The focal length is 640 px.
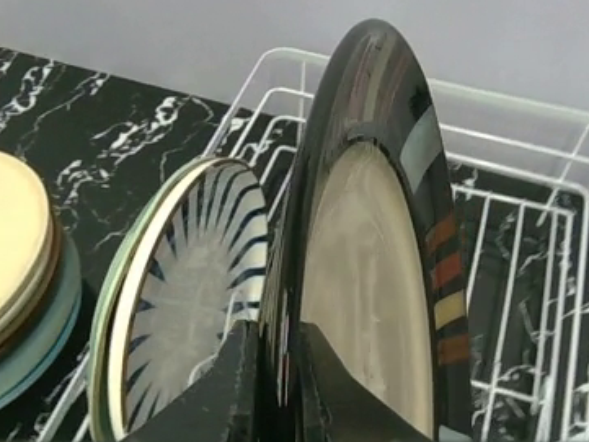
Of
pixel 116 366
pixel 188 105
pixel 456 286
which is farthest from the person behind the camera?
pixel 188 105

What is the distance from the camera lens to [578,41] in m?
0.501

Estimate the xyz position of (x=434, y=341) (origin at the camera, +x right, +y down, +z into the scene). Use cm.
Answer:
(5.9, 5.1, 26.7)

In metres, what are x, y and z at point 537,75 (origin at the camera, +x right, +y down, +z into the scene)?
(0.201, -0.119, 0.536)

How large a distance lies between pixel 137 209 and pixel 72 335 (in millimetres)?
138

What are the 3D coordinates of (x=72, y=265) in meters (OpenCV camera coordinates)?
(-0.171, 0.034, 0.488)

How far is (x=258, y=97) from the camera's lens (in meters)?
0.666

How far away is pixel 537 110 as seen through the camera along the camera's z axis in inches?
20.84

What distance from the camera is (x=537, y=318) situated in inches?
20.71

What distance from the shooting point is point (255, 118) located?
665 mm

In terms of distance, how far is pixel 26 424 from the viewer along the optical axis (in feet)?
1.520

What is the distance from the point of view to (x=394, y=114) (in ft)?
0.701

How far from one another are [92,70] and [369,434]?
0.707 m

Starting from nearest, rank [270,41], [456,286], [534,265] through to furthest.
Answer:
1. [456,286]
2. [534,265]
3. [270,41]

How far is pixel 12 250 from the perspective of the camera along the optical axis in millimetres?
451

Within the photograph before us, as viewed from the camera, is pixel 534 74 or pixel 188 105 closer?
pixel 534 74

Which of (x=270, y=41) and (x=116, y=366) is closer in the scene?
(x=116, y=366)

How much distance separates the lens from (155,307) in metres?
0.352

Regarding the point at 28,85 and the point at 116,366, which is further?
the point at 28,85

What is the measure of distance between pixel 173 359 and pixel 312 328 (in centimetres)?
27.0

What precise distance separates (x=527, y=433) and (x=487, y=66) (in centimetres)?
29.8

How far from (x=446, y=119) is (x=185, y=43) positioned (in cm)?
26.6

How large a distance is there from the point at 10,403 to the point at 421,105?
0.397 meters
